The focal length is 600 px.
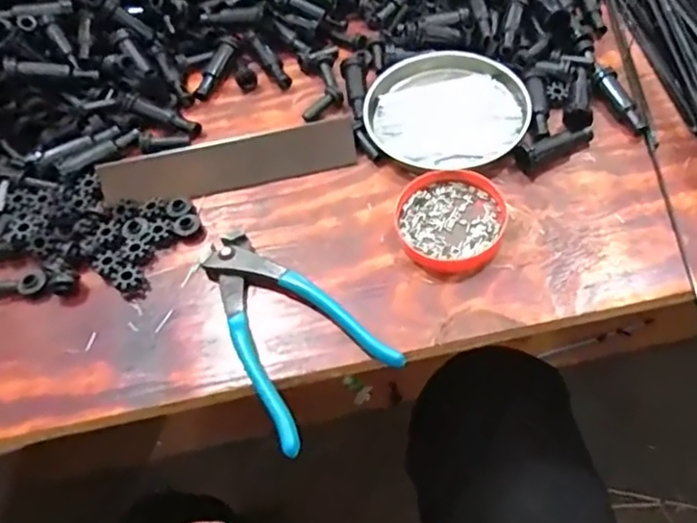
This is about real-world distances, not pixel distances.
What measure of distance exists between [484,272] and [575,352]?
844 mm

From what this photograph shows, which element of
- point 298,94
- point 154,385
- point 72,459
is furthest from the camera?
point 72,459

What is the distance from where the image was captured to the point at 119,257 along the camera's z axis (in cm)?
46.5

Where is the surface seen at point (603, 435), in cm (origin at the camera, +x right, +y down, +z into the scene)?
(48.4, 33.1, 110.1)

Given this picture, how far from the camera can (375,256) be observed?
0.437 meters

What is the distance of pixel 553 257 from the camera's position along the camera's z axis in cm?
41.0

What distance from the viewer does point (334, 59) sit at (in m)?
0.550

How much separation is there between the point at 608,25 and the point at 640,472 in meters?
0.850

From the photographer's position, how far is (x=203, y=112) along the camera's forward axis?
54.7 cm

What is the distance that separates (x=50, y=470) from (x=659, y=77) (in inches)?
45.62

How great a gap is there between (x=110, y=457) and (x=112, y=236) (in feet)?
2.772

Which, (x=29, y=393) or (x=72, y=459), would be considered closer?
(x=29, y=393)

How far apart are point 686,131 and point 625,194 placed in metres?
0.088

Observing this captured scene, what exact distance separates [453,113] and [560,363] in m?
0.814

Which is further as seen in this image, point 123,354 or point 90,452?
point 90,452

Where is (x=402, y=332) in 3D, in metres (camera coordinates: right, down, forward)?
(0.037, 0.046, 0.400)

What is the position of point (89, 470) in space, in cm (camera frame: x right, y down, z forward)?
(-44.2, 36.4, 119.0)

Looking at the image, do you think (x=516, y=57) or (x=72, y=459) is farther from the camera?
(x=72, y=459)

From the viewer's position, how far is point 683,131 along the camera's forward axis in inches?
17.84

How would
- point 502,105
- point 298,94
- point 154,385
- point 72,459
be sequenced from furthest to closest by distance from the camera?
point 72,459
point 298,94
point 502,105
point 154,385

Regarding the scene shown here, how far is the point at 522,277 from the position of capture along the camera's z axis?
406mm

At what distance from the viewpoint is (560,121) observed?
0.473 metres

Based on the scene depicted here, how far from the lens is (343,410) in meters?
1.204
